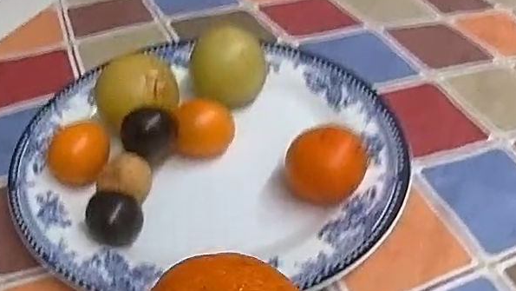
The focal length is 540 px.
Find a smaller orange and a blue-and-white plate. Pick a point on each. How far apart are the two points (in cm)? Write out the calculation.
Smaller orange: at (204, 123), depth ≈ 27.7 cm
Blue-and-white plate: at (232, 201), depth ≈ 26.9 cm
Difference across the image ≈ 4.3 cm
Depth difference = 27.7 - 26.9 = 0.8 cm
Straight-line distance = sqrt(difference across the image^2 + depth difference^2) = sqrt(4.3^2 + 0.8^2) = 4.4 cm
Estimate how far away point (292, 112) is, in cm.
31.6
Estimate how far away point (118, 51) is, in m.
0.388
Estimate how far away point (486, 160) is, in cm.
28.7
